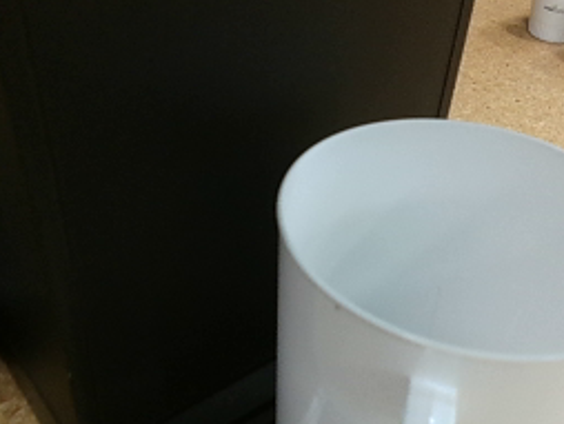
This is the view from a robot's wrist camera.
The point at <12, 172> sits 0.13 meters from the camera.
The point at <283, 325> sits 0.14 meters from the camera.
The point at <107, 78> sits 0.12 meters from the camera.
The point at <429, 411> sits 0.10 meters from the camera.
The point at <89, 132> sits 0.12 meters from the camera.
The point at <291, 389> sits 0.14 meters from the camera.
